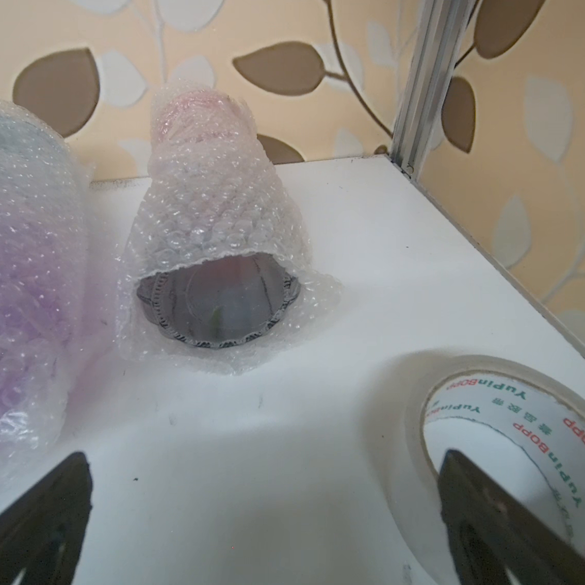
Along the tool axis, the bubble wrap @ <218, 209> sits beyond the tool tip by 11.3 cm.
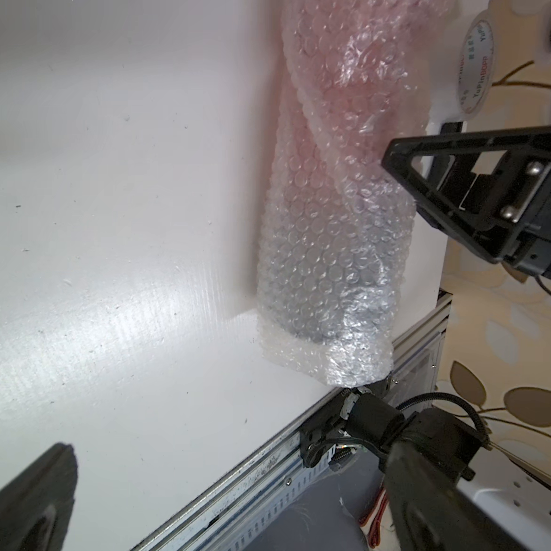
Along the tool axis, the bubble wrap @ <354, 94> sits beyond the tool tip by 18.4 cm.
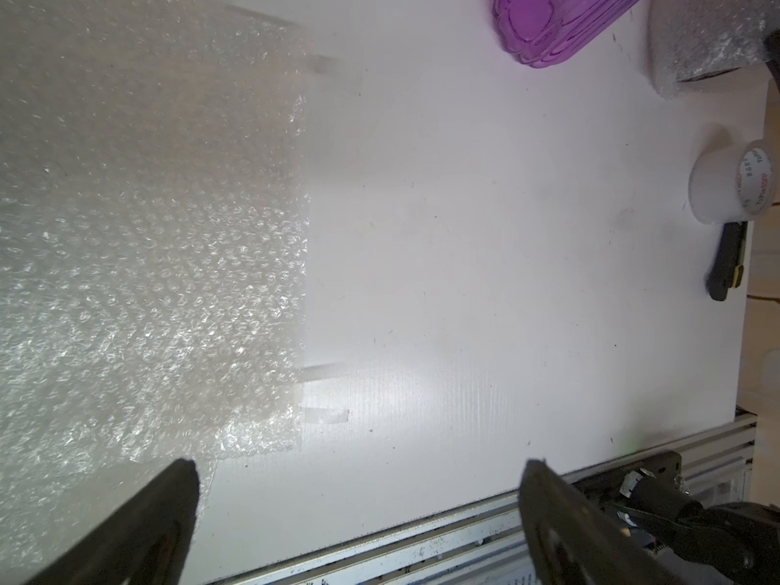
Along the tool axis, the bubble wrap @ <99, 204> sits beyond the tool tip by 16.2 cm.
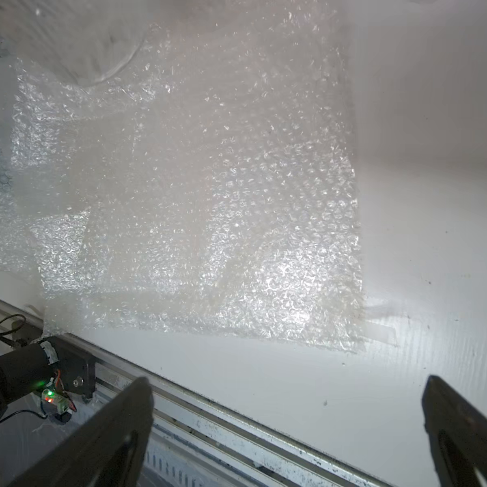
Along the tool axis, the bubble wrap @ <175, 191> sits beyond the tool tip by 21.7 cm.
